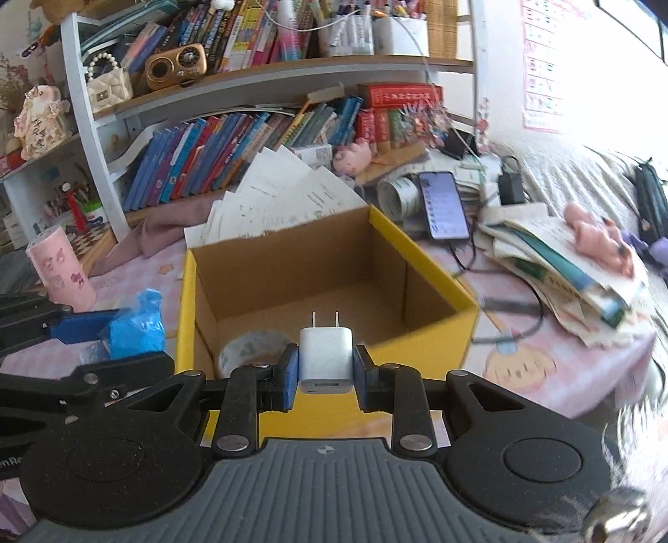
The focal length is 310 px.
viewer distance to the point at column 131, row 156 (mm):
602
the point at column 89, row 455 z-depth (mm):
40
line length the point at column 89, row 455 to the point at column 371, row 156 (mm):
763
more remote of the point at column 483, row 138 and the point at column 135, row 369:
point at column 483, row 138
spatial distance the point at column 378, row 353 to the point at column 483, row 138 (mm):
710
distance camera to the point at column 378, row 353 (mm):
209
